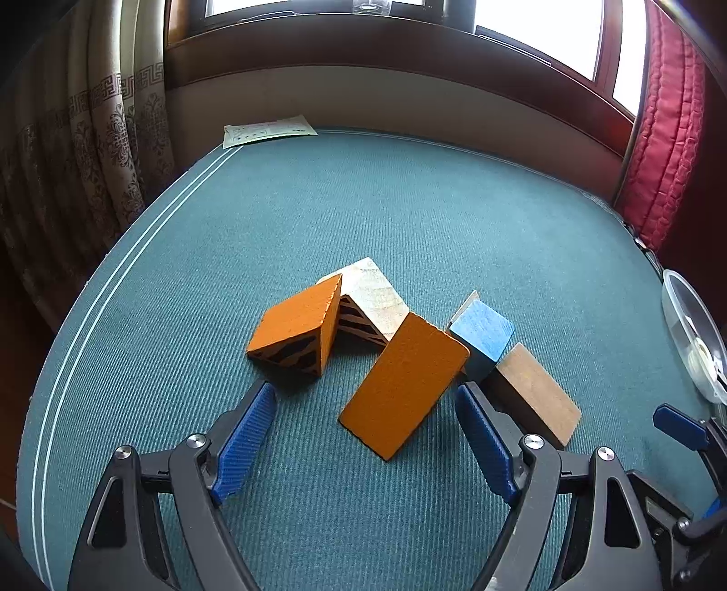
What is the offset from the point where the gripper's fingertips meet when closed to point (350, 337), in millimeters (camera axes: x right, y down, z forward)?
(-7, -19, 18)

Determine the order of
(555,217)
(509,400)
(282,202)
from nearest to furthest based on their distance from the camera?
(509,400) → (282,202) → (555,217)

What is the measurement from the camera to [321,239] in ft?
0.658

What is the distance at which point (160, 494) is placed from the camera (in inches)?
3.16

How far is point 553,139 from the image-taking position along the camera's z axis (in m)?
0.411

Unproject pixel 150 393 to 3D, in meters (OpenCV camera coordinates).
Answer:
(-0.113, 0.045, 0.111)

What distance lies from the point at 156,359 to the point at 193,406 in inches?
1.58

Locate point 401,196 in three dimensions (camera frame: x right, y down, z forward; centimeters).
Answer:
(3.7, -10.9, 25.7)

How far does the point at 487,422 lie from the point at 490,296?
0.116m

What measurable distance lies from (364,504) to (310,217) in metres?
0.203

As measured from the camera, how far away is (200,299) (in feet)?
0.505

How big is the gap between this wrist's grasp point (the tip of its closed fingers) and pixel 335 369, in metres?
0.015

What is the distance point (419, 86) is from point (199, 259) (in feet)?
1.559

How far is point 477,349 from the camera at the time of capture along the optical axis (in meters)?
0.119

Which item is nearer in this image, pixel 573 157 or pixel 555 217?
pixel 555 217

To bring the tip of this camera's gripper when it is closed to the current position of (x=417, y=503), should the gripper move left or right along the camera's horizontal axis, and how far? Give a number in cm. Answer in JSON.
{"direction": "right", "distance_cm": 2.3}

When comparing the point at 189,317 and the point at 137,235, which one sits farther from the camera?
the point at 137,235

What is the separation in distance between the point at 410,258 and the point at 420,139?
32.9 centimetres

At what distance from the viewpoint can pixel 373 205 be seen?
24.1 cm

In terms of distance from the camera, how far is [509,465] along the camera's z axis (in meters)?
0.065

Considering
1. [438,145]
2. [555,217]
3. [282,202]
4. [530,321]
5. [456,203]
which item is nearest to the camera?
[530,321]

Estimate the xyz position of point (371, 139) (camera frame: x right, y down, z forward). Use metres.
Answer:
(0.012, -0.256, 0.372)

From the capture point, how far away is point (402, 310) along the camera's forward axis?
6.20 inches

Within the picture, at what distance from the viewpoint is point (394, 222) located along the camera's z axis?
0.225 m

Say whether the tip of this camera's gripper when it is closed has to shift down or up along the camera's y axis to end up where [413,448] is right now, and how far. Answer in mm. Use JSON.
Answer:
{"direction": "down", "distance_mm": 29}

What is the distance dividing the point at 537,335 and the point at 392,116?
462mm

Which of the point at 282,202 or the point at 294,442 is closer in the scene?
the point at 294,442
